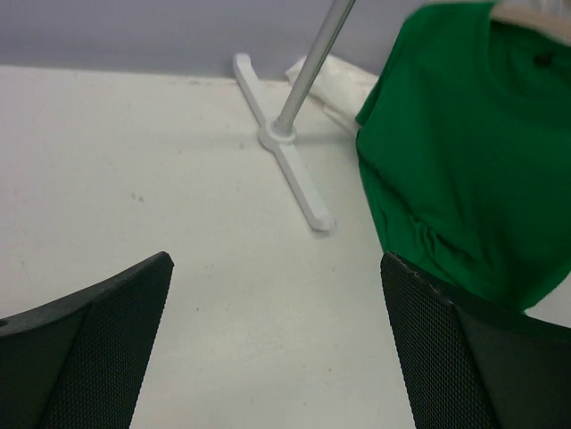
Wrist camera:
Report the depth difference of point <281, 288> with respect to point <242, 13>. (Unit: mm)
Roughly -123 mm
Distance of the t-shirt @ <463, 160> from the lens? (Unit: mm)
Roughly 502 mm
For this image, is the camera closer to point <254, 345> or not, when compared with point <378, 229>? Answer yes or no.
Yes
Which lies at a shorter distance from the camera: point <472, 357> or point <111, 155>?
Point <472, 357>
